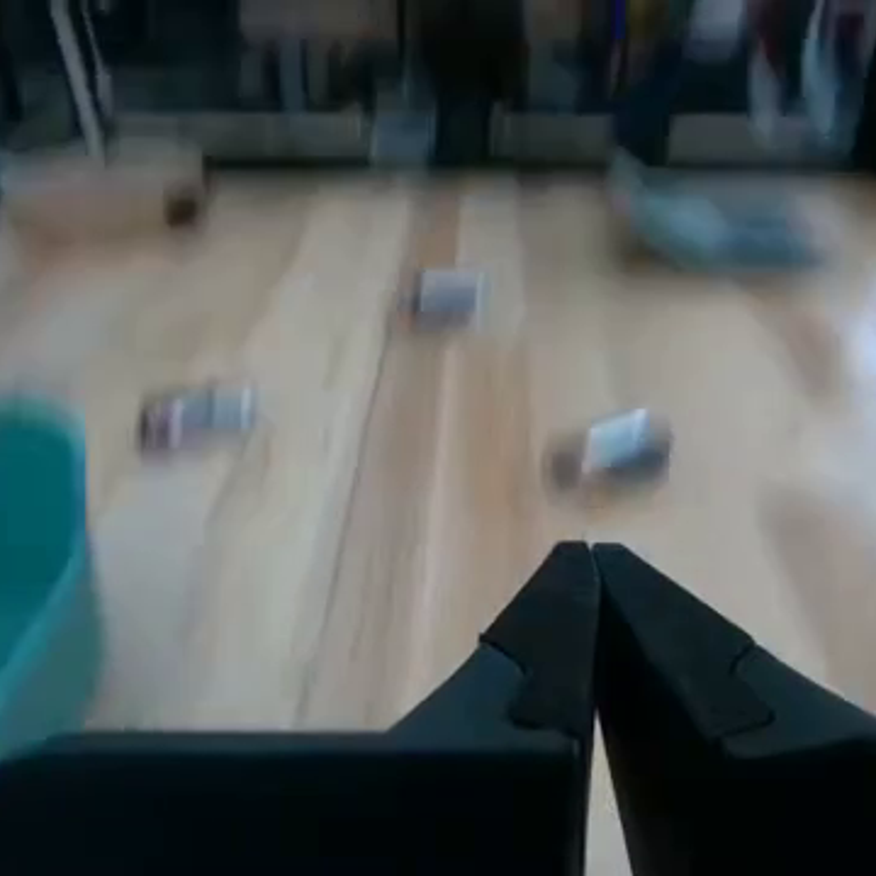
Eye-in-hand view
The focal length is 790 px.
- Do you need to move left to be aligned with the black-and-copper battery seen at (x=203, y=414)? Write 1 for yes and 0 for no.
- 1
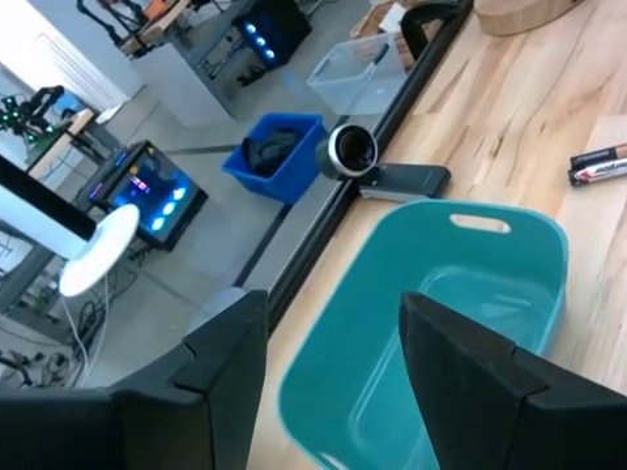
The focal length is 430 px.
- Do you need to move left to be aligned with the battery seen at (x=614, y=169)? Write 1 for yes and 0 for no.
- 0
